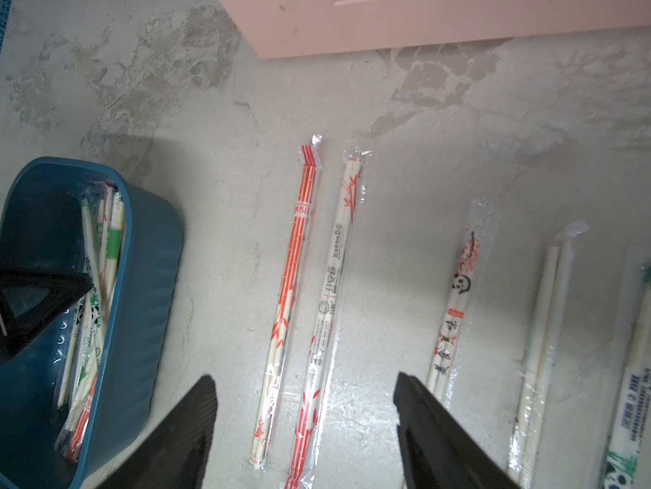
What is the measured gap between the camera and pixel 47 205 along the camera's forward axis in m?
0.253

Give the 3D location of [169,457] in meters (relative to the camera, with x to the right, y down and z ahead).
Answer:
(-0.037, 0.047, 0.063)

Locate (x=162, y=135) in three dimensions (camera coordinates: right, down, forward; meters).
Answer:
(-0.170, -0.105, 0.273)

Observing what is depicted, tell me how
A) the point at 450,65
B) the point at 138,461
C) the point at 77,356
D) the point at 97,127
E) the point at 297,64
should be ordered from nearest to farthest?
the point at 138,461
the point at 450,65
the point at 297,64
the point at 77,356
the point at 97,127

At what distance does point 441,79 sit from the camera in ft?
0.671

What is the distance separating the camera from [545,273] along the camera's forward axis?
0.581 ft

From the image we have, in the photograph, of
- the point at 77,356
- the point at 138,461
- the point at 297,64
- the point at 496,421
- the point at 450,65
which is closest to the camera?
the point at 138,461

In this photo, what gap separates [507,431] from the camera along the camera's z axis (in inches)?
6.92

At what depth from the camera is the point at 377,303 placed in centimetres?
20.2

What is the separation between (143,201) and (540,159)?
279 millimetres

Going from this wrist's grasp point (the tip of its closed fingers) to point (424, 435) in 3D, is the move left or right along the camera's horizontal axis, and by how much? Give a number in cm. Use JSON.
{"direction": "right", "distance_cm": 3.4}

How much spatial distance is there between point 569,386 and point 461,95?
7.22 inches

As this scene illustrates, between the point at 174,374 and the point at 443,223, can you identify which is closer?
the point at 443,223

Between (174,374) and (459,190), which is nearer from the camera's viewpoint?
(459,190)

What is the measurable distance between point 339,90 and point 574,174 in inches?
6.59

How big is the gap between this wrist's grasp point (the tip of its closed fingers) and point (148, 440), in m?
0.049

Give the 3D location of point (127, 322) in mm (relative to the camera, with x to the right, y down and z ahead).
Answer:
(-148, 54, 195)

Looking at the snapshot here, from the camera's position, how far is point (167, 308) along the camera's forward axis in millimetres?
241

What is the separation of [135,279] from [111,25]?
31.6cm

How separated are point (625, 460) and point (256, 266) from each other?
0.248 meters

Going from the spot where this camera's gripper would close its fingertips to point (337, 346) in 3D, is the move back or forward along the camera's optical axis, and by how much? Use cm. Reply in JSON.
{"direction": "forward", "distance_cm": 11.2}

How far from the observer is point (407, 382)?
0.314ft

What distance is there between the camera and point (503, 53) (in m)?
0.195

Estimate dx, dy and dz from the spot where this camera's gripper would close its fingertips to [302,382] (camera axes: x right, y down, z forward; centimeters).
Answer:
(-1.3, 4.9, 11.7)

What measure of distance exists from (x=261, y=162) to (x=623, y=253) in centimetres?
24.8

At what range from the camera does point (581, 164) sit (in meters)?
0.178
